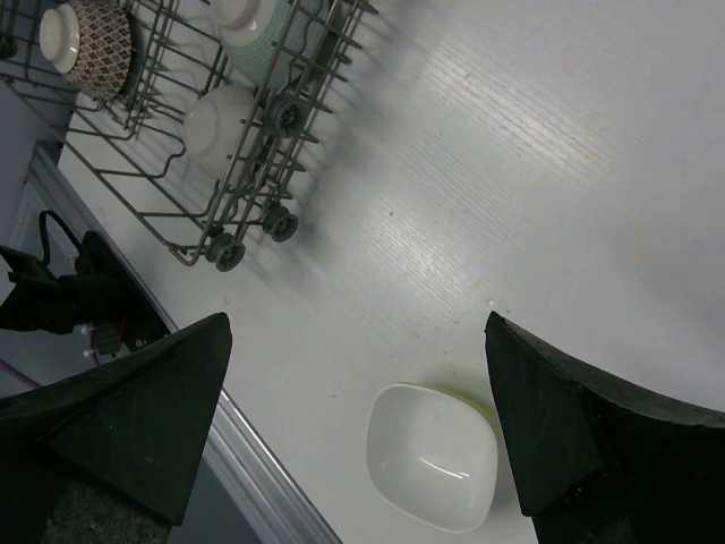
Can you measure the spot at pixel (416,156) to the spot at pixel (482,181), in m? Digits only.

0.059

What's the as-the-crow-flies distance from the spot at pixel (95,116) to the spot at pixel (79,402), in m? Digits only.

0.651

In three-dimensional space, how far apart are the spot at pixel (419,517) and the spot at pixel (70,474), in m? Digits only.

0.313

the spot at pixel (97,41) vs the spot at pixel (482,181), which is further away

spot at pixel (97,41)

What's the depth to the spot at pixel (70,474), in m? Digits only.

0.072

